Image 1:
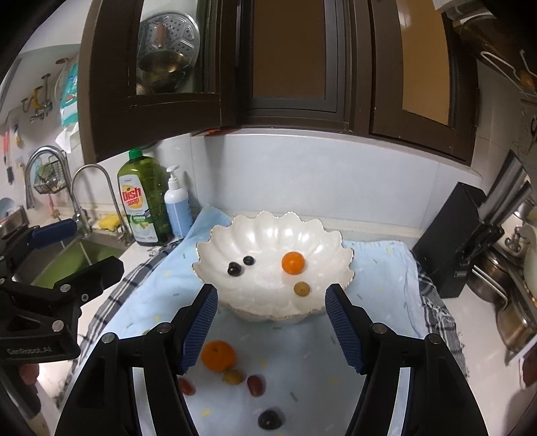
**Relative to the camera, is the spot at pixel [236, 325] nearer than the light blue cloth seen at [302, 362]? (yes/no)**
No

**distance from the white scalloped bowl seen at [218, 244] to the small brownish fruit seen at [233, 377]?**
26.2 cm

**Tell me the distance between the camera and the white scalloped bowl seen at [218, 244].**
41.5 cm

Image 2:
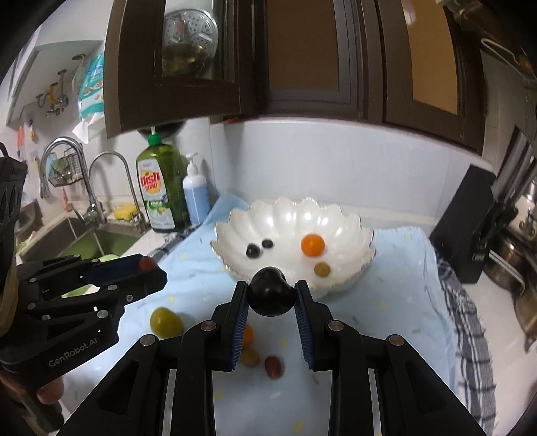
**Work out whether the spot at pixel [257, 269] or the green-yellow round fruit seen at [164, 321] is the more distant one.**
The spot at pixel [257, 269]

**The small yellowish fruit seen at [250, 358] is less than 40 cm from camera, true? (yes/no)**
Yes

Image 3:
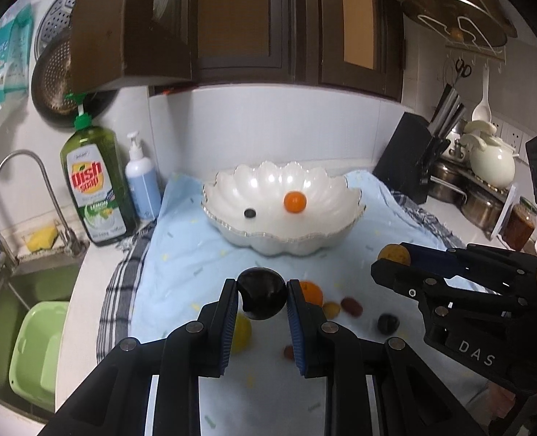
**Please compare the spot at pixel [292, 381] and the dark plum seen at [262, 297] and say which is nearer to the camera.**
The dark plum seen at [262, 297]

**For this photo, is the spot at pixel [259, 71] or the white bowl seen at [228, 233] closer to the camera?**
The white bowl seen at [228, 233]

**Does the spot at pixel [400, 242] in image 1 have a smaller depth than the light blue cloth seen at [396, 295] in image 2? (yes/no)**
No

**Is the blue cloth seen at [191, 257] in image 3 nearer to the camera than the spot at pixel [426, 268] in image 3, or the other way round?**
The spot at pixel [426, 268] in image 3

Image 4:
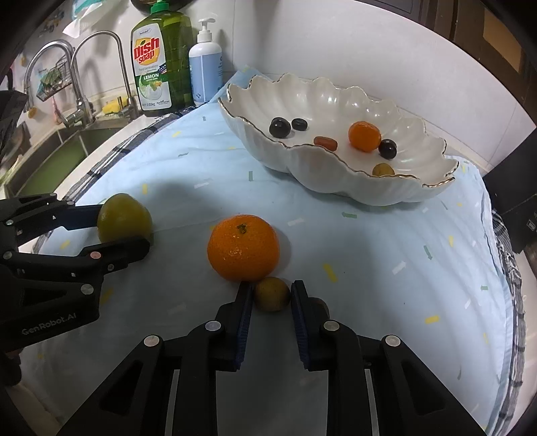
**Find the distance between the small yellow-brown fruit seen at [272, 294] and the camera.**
11.7 cm

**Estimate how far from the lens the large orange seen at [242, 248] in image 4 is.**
11.8 cm

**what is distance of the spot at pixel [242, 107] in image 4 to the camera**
22.0 cm

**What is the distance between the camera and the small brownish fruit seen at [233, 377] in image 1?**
21.6 cm

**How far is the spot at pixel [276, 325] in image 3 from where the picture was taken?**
24.1 cm

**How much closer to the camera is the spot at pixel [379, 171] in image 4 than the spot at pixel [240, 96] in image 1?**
29.4 cm

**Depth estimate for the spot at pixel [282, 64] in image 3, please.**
52.7 cm

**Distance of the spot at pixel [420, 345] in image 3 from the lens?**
19.8 cm

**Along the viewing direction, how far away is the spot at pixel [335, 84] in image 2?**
45.0 cm

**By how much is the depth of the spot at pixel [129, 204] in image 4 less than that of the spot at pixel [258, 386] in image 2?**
6.9 cm

